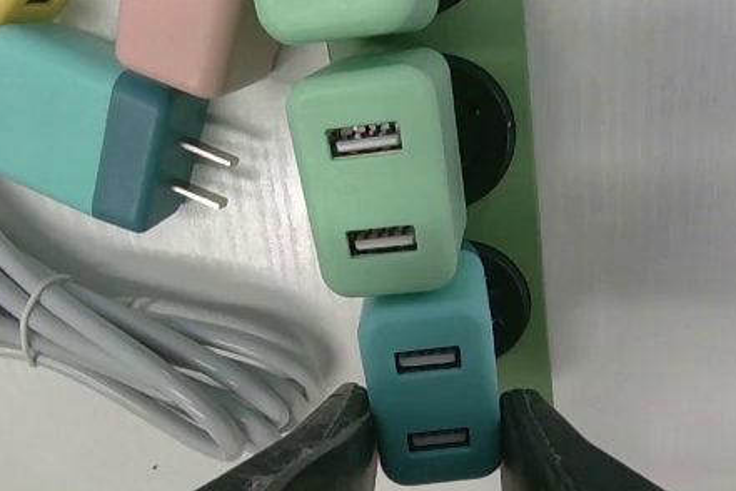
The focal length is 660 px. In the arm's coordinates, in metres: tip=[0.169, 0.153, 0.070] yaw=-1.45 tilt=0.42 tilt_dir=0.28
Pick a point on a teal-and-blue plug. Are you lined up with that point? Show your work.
Teal-and-blue plug: at (429, 361)
Where the gripper would land: (438, 395)
Gap right in the image ≈ 0.000 m
Gap up in the image ≈ 0.019 m
Image right, in the arm's axes = (cos(yaw), sin(yaw)) = (cos(-1.45), sin(-1.45)) = (0.121, -0.993)
Image up, in the arm's axes = (-sin(yaw), cos(yaw)) = (0.993, 0.121)
Move = gap right × image right + gap up × image up = 0.000 × (0.121, -0.993) + 0.019 × (0.993, 0.121) = (0.019, 0.002) m
Goal = tip + move = (0.169, 0.153) + (0.019, 0.002) = (0.188, 0.155) m
Distance to move = √(0.019² + 0.002²) = 0.019 m
Lined up (within 0.02 m)? 0.019 < 0.02, so yes
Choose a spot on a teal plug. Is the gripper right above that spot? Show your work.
Teal plug: at (80, 131)
Where the gripper would land: (438, 395)
Gap right in the image ≈ -0.092 m
Gap up in the image ≈ 0.052 m
Image right, in the arm's axes = (cos(yaw), sin(yaw)) = (cos(-1.45), sin(-1.45)) = (0.121, -0.993)
Image up, in the arm's axes = (-sin(yaw), cos(yaw)) = (0.993, 0.121)
Move = gap right × image right + gap up × image up = -0.092 × (0.121, -0.993) + 0.052 × (0.993, 0.121) = (0.041, 0.098) m
Goal = tip + move = (0.169, 0.153) + (0.041, 0.098) = (0.210, 0.251) m
Distance to move = √(0.041² + 0.098²) = 0.106 m
Lined up (within 0.02 m)? 0.106 ≥ 0.02, so no
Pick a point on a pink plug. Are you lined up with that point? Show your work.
Pink plug: at (192, 34)
Where the gripper would land: (438, 395)
Gap right in the image ≈ -0.053 m
Gap up in the image ≈ 0.075 m
Image right, in the arm's axes = (cos(yaw), sin(yaw)) = (cos(-1.45), sin(-1.45)) = (0.121, -0.993)
Image up, in the arm's axes = (-sin(yaw), cos(yaw)) = (0.993, 0.121)
Move = gap right × image right + gap up × image up = -0.053 × (0.121, -0.993) + 0.075 × (0.993, 0.121) = (0.068, 0.062) m
Goal = tip + move = (0.169, 0.153) + (0.068, 0.062) = (0.237, 0.215) m
Distance to move = √(0.068² + 0.062²) = 0.092 m
Lined up (within 0.02 m)? 0.092 ≥ 0.02, so no
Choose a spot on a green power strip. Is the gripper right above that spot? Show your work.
Green power strip: at (481, 30)
Where the gripper would land: (438, 395)
Gap right in the image ≈ 0.007 m
Gap up in the image ≈ 0.075 m
Image right, in the arm's axes = (cos(yaw), sin(yaw)) = (cos(-1.45), sin(-1.45)) = (0.121, -0.993)
Image up, in the arm's axes = (-sin(yaw), cos(yaw)) = (0.993, 0.121)
Move = gap right × image right + gap up × image up = 0.007 × (0.121, -0.993) + 0.075 × (0.993, 0.121) = (0.075, 0.002) m
Goal = tip + move = (0.169, 0.153) + (0.075, 0.002) = (0.244, 0.155) m
Distance to move = √(0.075² + 0.002²) = 0.075 m
Lined up (within 0.02 m)? 0.075 ≥ 0.02, so no
